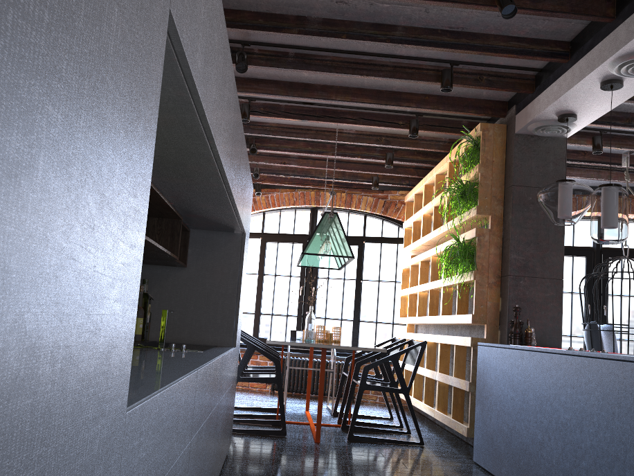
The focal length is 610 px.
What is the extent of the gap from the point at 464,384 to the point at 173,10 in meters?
4.04

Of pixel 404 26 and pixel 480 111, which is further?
pixel 480 111

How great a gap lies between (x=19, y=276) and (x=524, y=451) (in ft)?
11.3

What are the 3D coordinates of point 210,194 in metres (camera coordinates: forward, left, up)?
(2.76, 0.48, 0.20)

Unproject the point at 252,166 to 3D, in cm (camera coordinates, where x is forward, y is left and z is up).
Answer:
(730, 77, 85)

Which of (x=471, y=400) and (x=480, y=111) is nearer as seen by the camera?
(x=471, y=400)

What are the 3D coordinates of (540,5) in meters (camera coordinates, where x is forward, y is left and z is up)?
(3.31, -1.18, 1.23)

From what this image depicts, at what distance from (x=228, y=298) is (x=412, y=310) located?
11.5 feet

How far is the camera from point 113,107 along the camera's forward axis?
2.67 ft

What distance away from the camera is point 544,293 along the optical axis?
14.8 feet

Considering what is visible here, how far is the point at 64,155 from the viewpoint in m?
0.65

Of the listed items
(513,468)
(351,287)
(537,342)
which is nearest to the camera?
(513,468)

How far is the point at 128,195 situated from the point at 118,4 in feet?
0.89

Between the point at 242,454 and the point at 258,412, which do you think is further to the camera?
the point at 258,412

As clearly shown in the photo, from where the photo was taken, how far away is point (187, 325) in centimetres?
381

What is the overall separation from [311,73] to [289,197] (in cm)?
355

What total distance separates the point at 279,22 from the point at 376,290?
4189 cm

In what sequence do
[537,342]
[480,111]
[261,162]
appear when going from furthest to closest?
1. [261,162]
2. [480,111]
3. [537,342]

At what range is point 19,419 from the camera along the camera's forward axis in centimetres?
58

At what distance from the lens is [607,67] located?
347cm

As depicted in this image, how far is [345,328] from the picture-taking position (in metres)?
44.7

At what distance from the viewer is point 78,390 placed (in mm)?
753

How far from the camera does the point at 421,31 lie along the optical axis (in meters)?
3.80
